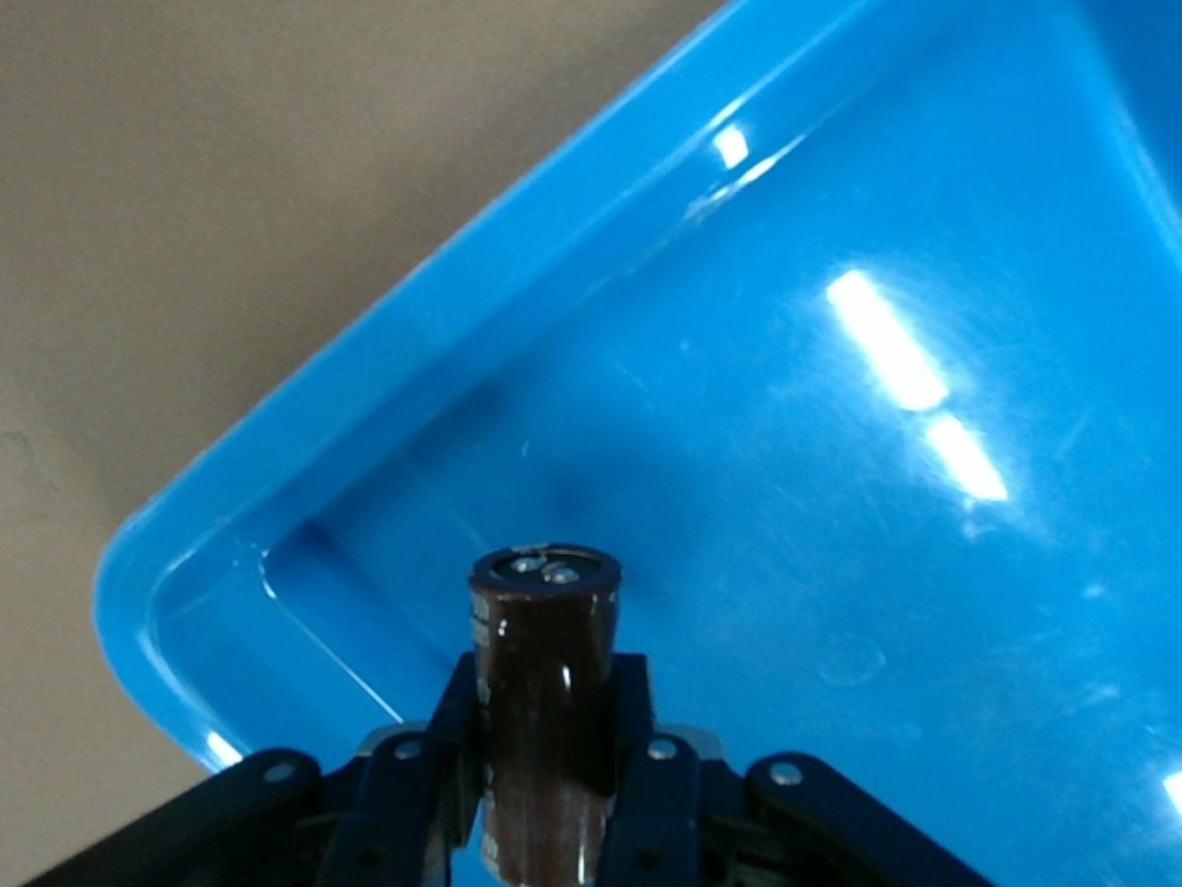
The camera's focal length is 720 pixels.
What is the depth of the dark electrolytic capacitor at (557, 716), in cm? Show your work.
True size ≈ 2.3 cm
Endpoints: (482, 716), (610, 716)
Size in pixels = 610 - 482 = 128 px
Distance = focal length * true size / size in pixels = 720 * 2.3 / 128 = 12.9 cm
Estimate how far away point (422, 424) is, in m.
0.16
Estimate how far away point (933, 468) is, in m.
0.16
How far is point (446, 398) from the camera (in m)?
0.16
